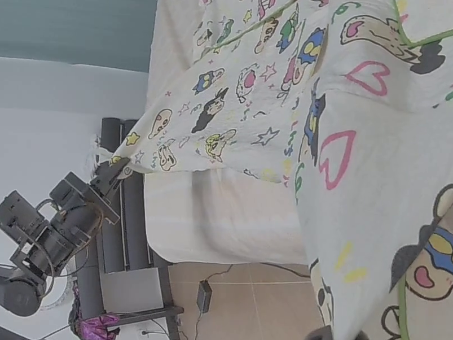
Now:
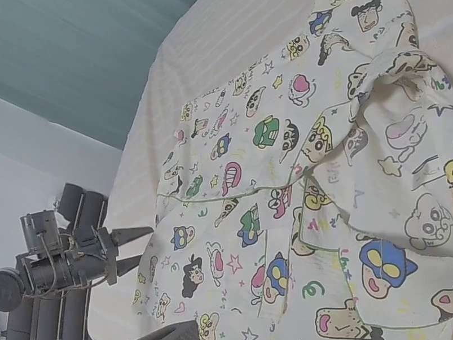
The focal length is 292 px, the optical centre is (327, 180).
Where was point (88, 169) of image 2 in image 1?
[122, 97]
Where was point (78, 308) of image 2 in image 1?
[139, 232]
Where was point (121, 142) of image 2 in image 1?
[147, 65]
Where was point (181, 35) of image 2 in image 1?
out of view
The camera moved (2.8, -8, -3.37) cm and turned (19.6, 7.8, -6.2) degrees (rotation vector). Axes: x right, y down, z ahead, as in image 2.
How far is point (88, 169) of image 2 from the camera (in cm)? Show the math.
In image 1: (122, 97)
Lens distortion: too large to triangulate
Depth ≈ 199.1 cm
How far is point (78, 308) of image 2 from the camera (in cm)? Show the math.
In image 1: (139, 232)
Lens distortion: too large to triangulate
Depth ≈ 153.6 cm
